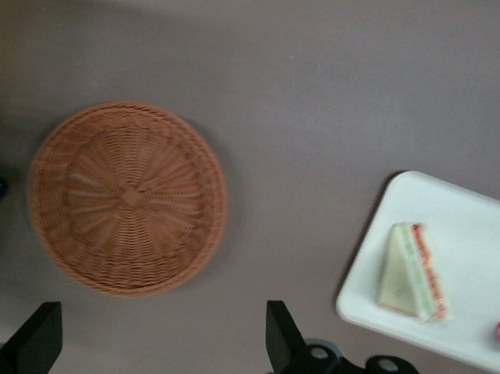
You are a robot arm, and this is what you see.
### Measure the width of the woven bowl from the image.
29.0 cm.

